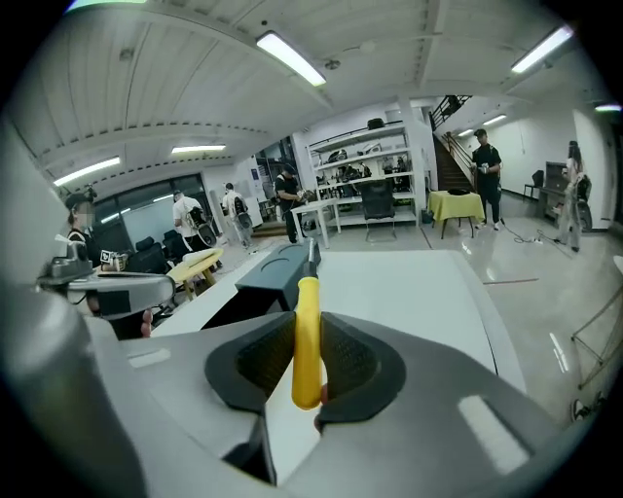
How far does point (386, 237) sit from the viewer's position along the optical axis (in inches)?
91.88

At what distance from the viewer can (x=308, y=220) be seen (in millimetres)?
3876

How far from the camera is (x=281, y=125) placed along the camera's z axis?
3.280 metres

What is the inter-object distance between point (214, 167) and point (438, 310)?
578.4 cm

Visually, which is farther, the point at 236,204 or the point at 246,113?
the point at 236,204

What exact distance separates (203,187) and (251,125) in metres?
2.633

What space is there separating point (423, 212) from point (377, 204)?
1277 millimetres

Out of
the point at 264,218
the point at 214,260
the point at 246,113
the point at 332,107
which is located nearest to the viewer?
the point at 214,260

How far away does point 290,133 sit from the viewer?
3390 millimetres

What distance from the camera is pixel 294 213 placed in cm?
251.7

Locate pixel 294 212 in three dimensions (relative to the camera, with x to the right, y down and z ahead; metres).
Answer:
(-0.269, -0.531, 2.512)

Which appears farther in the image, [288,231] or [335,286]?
[288,231]

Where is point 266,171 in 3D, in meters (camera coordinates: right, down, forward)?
(-1.810, -2.962, 5.611)

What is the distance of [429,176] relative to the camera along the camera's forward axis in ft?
12.197

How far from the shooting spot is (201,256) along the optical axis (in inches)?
42.81

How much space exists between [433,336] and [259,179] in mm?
6247

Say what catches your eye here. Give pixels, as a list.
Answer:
- handle (307, 340)

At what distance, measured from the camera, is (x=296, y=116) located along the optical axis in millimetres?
2930
